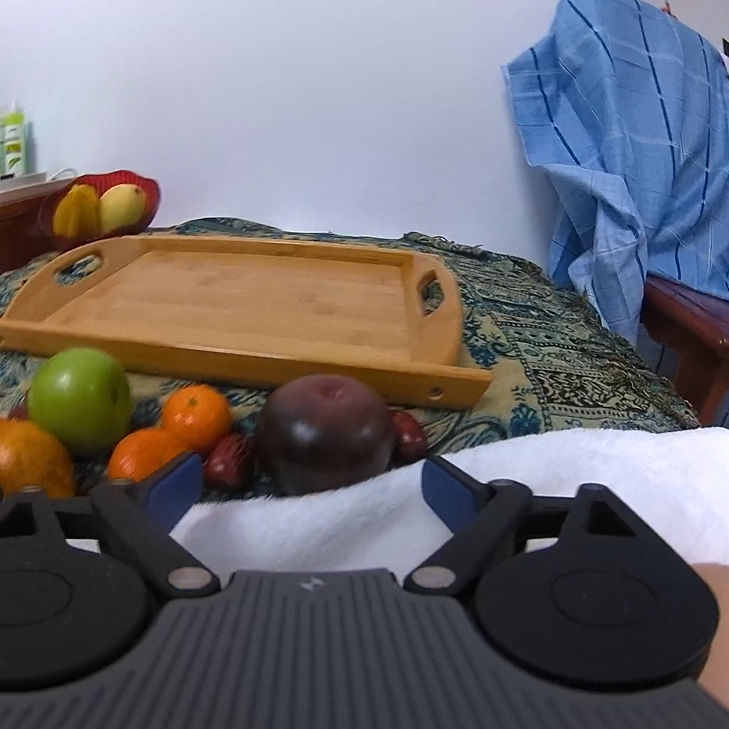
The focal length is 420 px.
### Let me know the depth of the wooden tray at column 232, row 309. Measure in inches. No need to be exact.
The camera is 13 in from the wooden tray at column 232, row 309.

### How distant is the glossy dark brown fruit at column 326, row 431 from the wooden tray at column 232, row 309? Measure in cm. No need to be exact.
Close to 19 cm.

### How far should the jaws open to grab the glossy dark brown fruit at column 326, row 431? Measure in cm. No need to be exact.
It's about 6 cm across.

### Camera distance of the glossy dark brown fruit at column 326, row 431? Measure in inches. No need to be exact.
Its depth is about 7 in.

